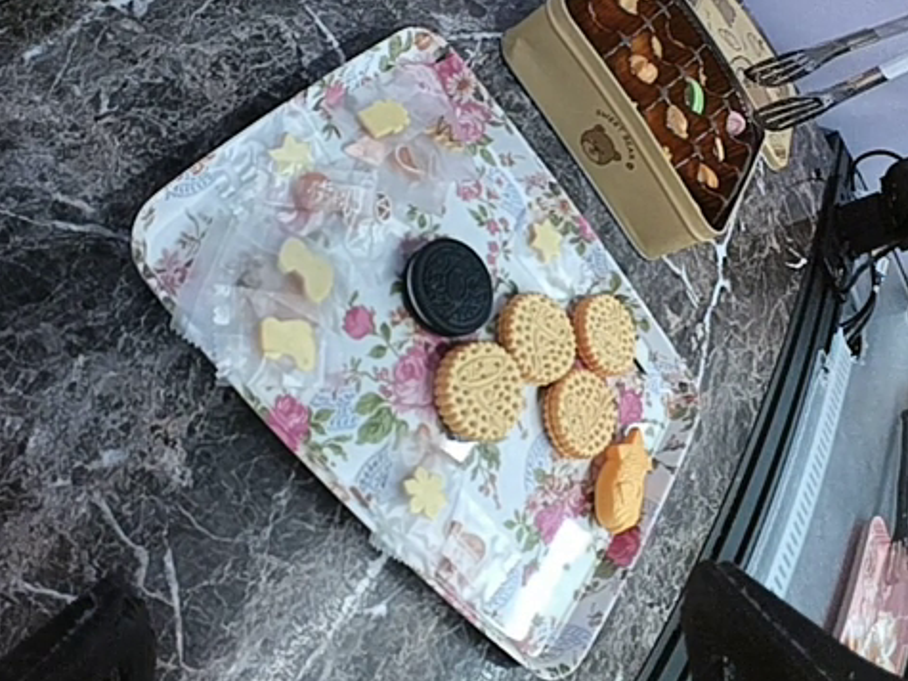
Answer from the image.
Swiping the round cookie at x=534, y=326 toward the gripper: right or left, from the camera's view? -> left
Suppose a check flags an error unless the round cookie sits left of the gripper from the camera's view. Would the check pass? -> no
